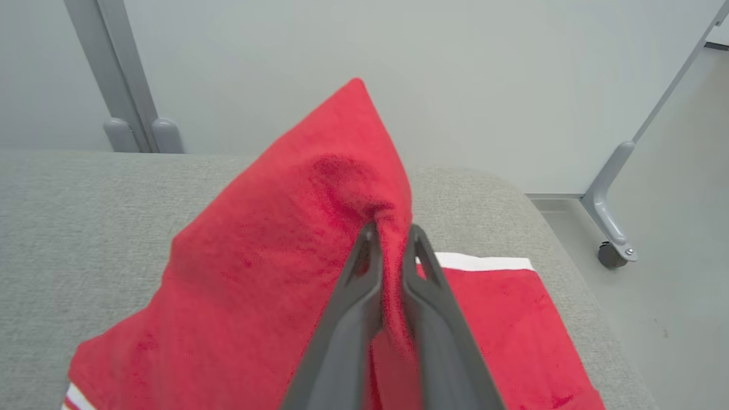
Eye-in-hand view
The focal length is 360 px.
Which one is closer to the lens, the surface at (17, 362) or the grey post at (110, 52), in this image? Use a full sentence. In the comparison between the surface at (17, 362) and the grey post at (110, 52), the closer to the camera is the surface at (17, 362).
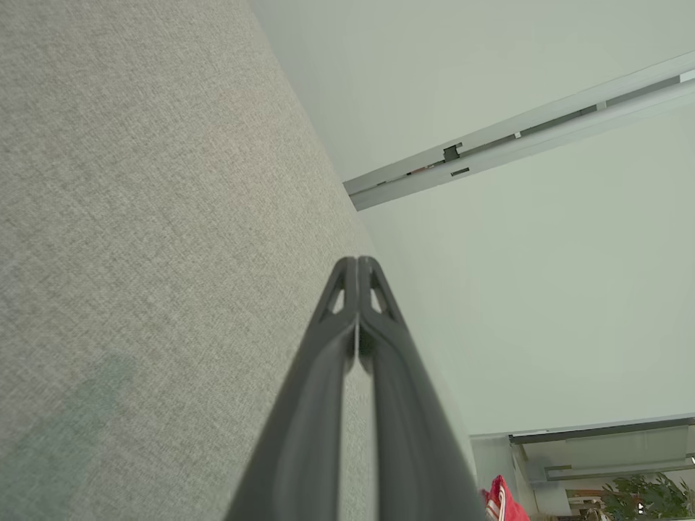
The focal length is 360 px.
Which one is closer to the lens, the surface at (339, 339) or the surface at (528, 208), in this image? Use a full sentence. In the comparison between the surface at (339, 339) and the surface at (528, 208), the closer to the camera is the surface at (339, 339).
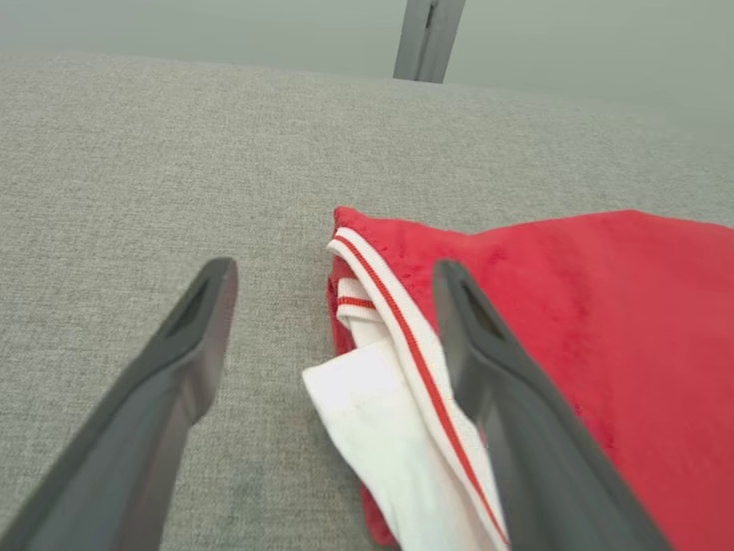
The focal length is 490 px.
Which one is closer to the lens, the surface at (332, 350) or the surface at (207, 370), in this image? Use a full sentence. In the comparison between the surface at (332, 350) and the surface at (207, 370), the closer to the camera is the surface at (207, 370).
